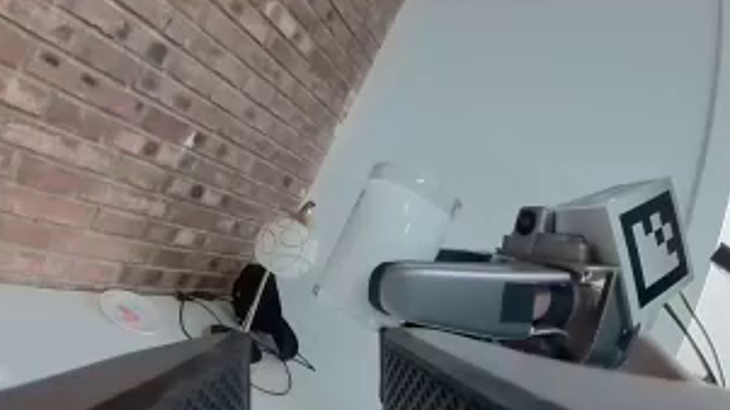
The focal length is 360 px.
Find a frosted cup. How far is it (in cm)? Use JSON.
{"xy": [401, 219], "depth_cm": 18.1}
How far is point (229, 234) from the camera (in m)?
1.00
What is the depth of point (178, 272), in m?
0.90
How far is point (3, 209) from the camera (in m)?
0.52
